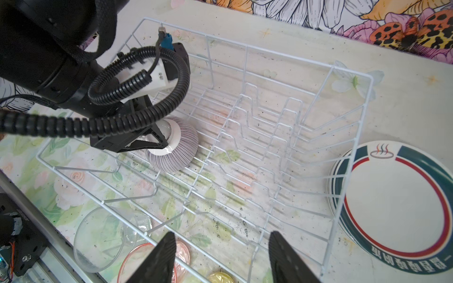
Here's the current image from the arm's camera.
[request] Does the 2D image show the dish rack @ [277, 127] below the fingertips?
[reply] No
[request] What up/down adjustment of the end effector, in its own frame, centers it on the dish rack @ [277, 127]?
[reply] Down 1.1 inches
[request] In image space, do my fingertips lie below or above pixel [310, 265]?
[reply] Above
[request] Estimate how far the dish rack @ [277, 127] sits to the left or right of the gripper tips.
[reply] Right 4.9 inches
